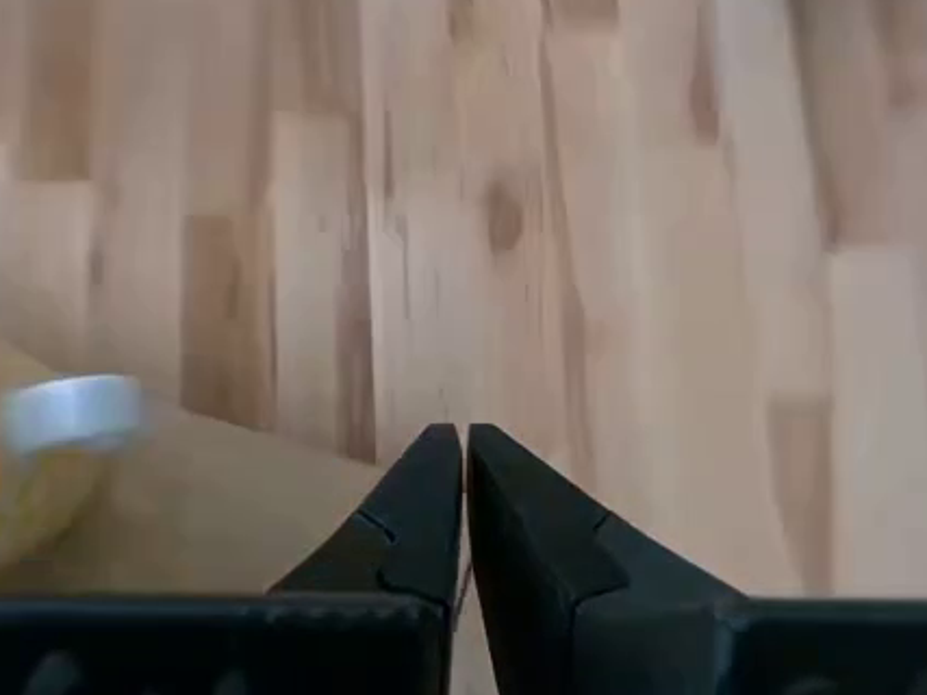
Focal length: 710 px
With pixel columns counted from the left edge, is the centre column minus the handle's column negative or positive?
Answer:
Positive.
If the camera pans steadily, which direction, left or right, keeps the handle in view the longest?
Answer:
Left.
